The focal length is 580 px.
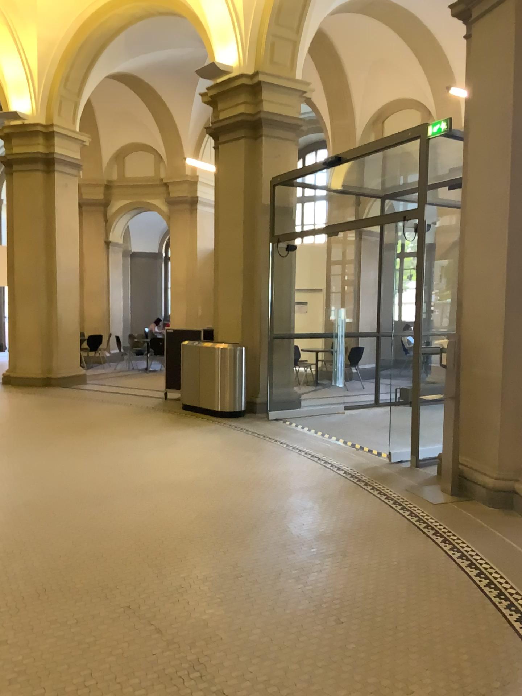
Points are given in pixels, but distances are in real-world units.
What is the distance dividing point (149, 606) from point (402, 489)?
257cm

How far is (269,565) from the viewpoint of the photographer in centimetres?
341

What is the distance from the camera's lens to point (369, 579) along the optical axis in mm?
3270

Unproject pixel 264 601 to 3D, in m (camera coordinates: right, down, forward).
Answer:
(0.02, 1.35, 3.00)

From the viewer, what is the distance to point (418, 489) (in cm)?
484

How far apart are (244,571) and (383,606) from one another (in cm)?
80

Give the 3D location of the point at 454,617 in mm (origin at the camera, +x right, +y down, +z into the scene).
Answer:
(968, 1380, 2891)

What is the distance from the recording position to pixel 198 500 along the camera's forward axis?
4488 millimetres

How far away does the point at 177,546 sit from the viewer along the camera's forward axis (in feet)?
12.0

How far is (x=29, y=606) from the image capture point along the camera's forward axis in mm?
2932

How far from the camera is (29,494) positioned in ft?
14.8

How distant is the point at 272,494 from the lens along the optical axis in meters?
4.65

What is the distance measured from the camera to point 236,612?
2895 millimetres

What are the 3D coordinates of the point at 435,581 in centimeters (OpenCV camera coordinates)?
(98, 135, 325)
